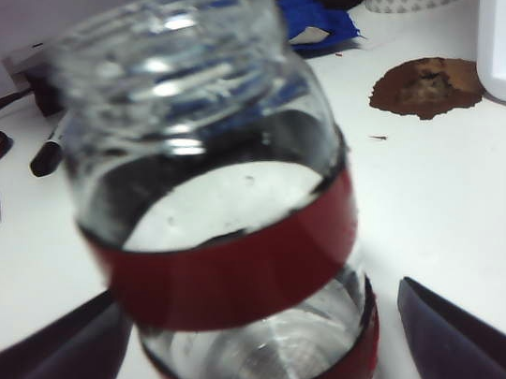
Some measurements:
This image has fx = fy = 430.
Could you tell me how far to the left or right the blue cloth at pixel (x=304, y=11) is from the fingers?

Right by 4.5 centimetres.

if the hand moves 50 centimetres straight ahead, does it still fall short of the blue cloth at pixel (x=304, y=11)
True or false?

False.

